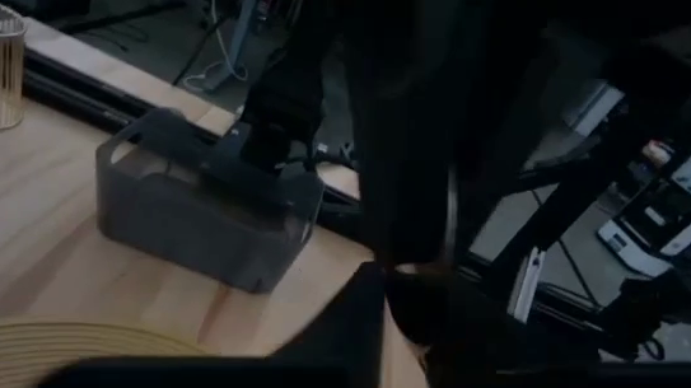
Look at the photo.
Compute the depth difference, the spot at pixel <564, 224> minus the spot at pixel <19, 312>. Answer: 0.211 m
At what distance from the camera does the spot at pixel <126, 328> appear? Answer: 0.329 m
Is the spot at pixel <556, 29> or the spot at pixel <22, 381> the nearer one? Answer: the spot at pixel <556, 29>
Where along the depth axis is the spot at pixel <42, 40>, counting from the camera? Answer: 0.603 m
